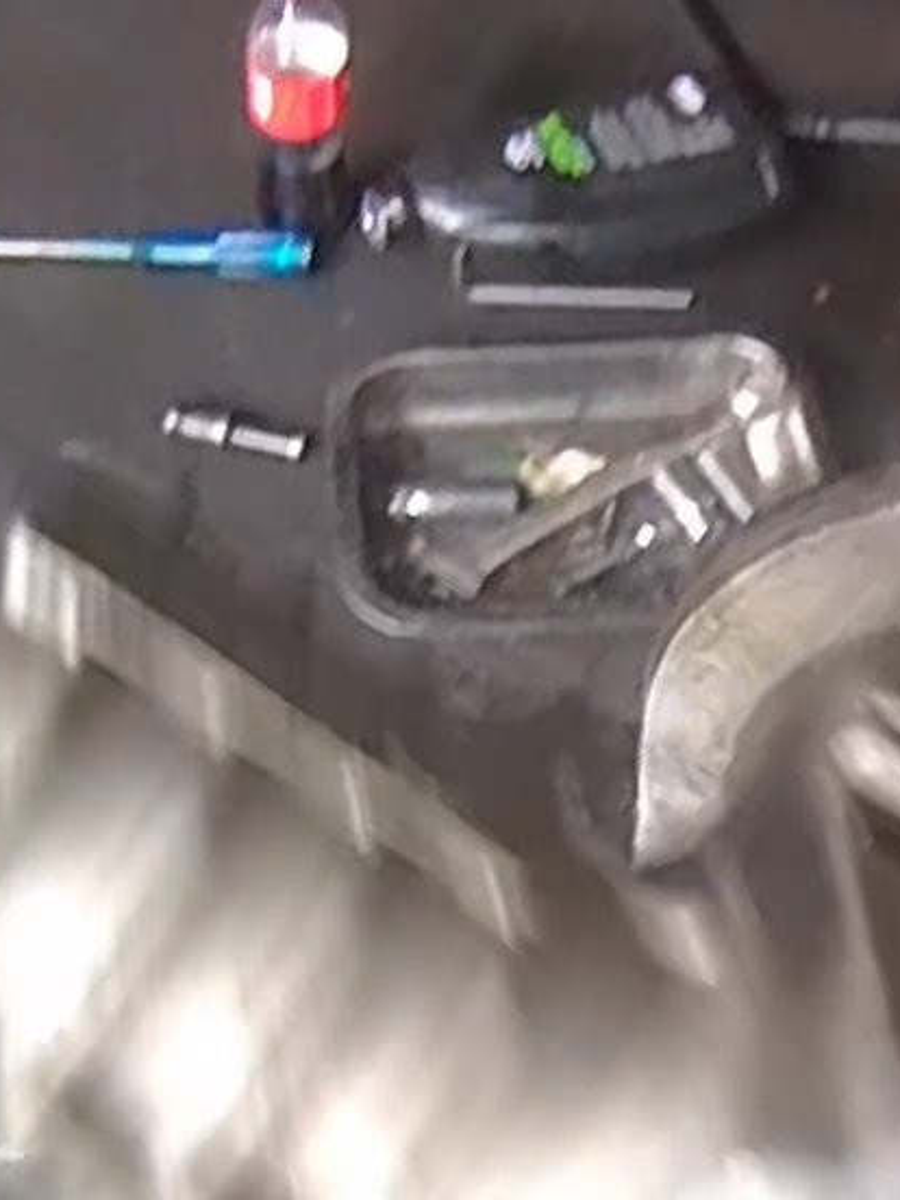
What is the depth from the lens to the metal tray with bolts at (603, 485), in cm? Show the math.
Edge pixels: (331, 495), (825, 467)
Actual size across the line of sight ~ 25.8 cm
Apparent size = sqrt((825 - 331)**2 + (495 - 467)**2) = 495 px
Focal length ~ 1650 px
Distance = focal length * actual size / apparent size = 1650 * 25.8 / 495 = 86.0 cm
